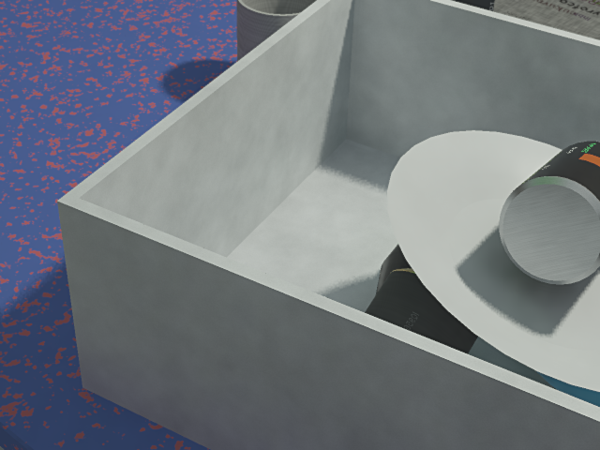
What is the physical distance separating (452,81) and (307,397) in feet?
1.304

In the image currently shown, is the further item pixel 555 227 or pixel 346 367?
pixel 555 227

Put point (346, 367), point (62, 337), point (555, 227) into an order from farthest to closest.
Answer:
point (62, 337) → point (555, 227) → point (346, 367)

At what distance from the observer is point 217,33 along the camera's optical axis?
1.230 m

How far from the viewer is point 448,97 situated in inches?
38.32

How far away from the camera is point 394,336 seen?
0.602 metres

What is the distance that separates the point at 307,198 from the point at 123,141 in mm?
199

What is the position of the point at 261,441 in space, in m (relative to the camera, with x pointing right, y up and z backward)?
(-0.026, -0.142, -0.717)

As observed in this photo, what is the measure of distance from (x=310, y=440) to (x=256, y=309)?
100 millimetres

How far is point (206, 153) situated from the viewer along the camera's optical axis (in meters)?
0.823

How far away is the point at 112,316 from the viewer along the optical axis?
0.728 meters

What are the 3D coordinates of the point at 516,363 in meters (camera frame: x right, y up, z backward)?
(0.163, -0.105, -0.823)

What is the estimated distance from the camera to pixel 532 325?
0.720m

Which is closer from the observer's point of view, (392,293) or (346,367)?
(346,367)

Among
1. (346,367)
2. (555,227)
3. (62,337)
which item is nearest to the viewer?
(346,367)

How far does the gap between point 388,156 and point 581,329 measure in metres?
0.351

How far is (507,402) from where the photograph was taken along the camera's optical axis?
1.911ft

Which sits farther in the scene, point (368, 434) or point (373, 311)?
point (373, 311)

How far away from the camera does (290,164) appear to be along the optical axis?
964mm

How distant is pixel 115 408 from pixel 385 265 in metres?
0.230

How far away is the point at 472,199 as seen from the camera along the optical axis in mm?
802

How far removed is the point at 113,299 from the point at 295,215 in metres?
0.278

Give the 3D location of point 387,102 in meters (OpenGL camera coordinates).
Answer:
(0.081, 0.114, -1.011)
